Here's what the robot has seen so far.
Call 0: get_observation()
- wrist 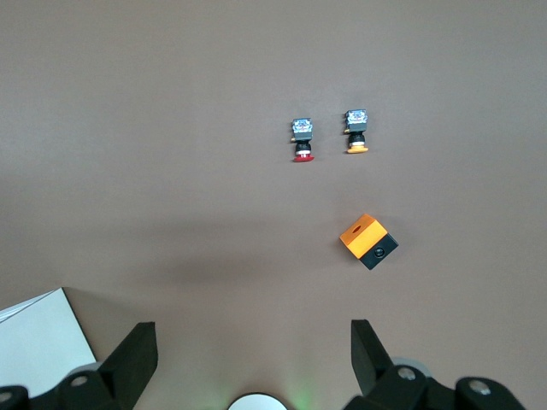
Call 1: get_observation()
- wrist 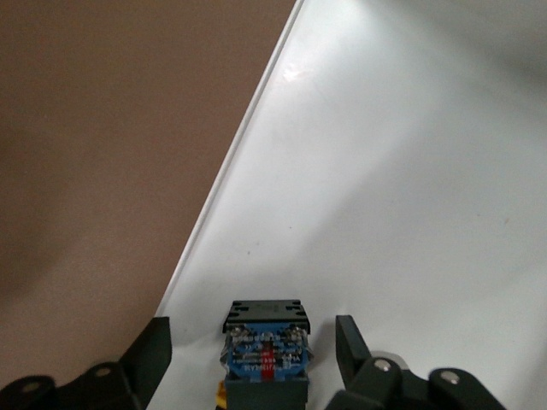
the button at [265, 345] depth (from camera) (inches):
6
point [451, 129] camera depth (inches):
7
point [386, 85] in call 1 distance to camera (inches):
7
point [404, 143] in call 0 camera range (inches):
25
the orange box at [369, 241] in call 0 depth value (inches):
23
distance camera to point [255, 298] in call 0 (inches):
27
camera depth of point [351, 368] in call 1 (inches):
5
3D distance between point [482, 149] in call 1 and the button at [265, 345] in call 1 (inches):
6
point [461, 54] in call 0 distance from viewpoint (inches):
24
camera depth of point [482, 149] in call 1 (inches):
7
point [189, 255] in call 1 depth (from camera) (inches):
7
